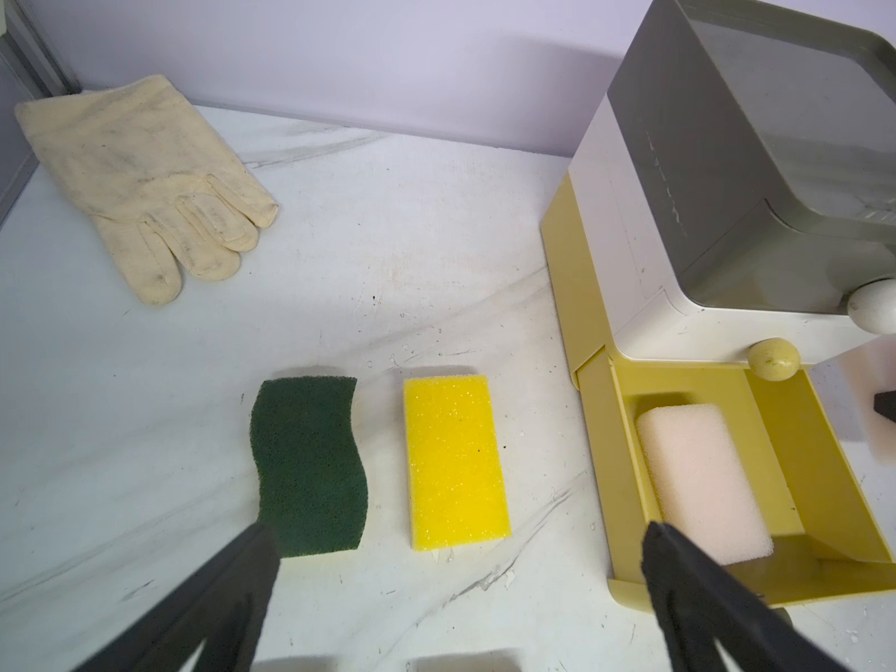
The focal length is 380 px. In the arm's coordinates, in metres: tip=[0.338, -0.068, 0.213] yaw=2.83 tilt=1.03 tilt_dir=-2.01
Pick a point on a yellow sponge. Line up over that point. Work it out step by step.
Yellow sponge: at (456, 472)
Where the gripper would land: (407, 565)
Gap right in the image ≈ 0.030 m
Gap up in the image ≈ 0.055 m
Image right, in the arm's axes = (cos(yaw), sin(yaw)) = (cos(2.83), sin(2.83)) = (-0.952, 0.307)
Image up, in the arm's axes = (-sin(yaw), cos(yaw)) = (-0.307, -0.952)
Move = gap right × image right + gap up × image up = 0.030 × (-0.952, 0.307) + 0.055 × (-0.307, -0.952) = (-0.045, -0.043) m
Goal = tip + move = (0.338, -0.068) + (-0.045, -0.043) = (0.293, -0.111) m
Distance to move = √((-0.045)² + (-0.043)²) = 0.062 m
Lined up before moving (within 0.02 m)? 0.062 ≥ 0.02, so no
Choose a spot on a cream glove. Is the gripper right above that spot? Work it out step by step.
Cream glove: at (135, 157)
Where the gripper would land: (407, 565)
Gap right in the image ≈ -0.277 m
Gap up in the image ≈ 0.309 m
Image right, in the arm's axes = (cos(yaw), sin(yaw)) = (cos(2.83), sin(2.83)) = (-0.952, 0.307)
Image up, in the arm's axes = (-sin(yaw), cos(yaw)) = (-0.307, -0.952)
Move = gap right × image right + gap up × image up = -0.277 × (-0.952, 0.307) + 0.309 × (-0.307, -0.952) = (0.169, -0.379) m
Goal = tip + move = (0.338, -0.068) + (0.169, -0.379) = (0.507, -0.447) m
Distance to move = √(0.169² + (-0.379)²) = 0.415 m
Lined up (within 0.02 m)? 0.415 ≥ 0.02, so no
